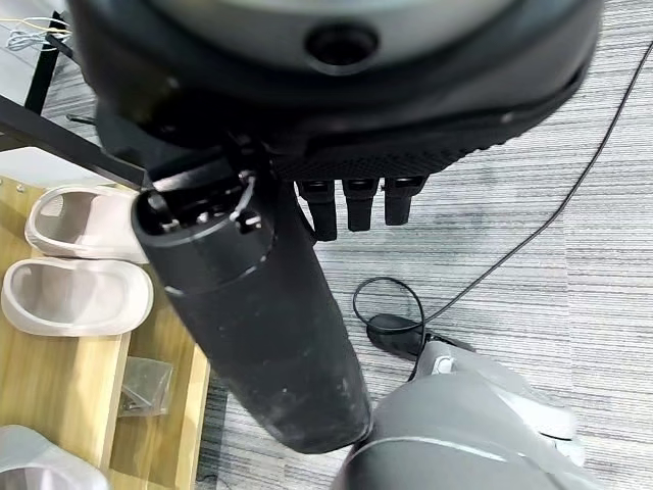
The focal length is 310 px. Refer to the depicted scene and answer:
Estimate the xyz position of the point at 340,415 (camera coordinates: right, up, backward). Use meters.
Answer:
(0.004, -0.049, -0.093)

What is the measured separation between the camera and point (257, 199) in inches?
2.54

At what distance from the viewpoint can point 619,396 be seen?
0.47 m

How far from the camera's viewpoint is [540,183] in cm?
55.1

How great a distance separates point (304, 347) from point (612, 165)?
684 mm

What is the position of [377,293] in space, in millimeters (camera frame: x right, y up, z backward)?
(97, -77, -598)

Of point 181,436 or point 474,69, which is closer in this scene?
point 474,69

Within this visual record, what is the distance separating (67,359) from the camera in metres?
0.40

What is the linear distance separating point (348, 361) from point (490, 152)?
0.62 m

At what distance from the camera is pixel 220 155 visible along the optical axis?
6.3 cm

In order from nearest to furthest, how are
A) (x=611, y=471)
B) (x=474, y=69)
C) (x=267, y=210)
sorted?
1. (x=474, y=69)
2. (x=267, y=210)
3. (x=611, y=471)

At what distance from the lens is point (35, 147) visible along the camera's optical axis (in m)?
0.29

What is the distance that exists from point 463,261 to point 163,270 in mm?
579

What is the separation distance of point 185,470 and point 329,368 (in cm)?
59.7

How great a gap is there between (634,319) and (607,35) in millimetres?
510

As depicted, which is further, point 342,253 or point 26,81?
point 26,81

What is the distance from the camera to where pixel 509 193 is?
1.847ft

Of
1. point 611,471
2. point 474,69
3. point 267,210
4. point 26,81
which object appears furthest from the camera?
point 26,81

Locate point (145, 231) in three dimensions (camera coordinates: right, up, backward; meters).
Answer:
(-0.038, 0.005, -0.063)

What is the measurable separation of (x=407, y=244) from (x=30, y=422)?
642 mm

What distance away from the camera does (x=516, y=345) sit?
0.53 metres

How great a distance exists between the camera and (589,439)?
47.7 cm
